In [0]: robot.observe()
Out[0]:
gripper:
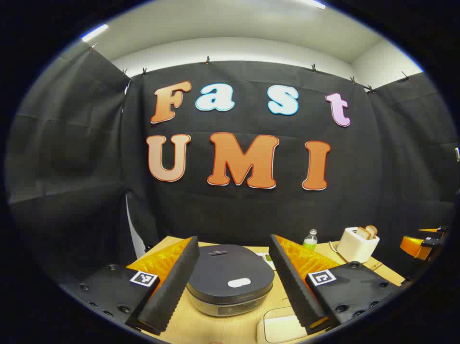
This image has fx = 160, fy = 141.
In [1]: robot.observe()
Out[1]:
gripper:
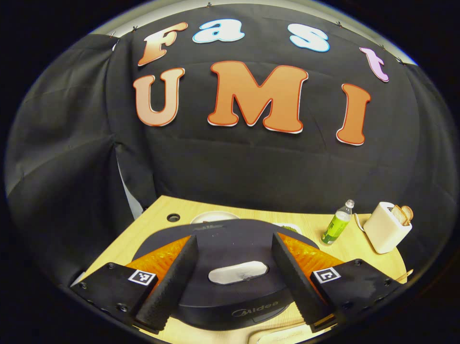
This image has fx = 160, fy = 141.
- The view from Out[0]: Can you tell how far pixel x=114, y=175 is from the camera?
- 835 millimeters
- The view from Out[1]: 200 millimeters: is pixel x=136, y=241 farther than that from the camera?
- yes
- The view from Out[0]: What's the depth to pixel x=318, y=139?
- 721 millimeters
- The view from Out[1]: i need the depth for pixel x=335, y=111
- 435 millimeters
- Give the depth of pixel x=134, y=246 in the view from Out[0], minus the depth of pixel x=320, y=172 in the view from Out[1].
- 382 millimeters
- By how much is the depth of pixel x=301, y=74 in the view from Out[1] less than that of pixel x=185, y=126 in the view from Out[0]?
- 442 millimeters
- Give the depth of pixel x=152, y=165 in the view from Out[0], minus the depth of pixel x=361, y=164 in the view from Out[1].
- 426 millimeters
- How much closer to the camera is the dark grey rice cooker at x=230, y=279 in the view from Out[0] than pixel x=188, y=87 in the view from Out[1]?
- 253 millimeters
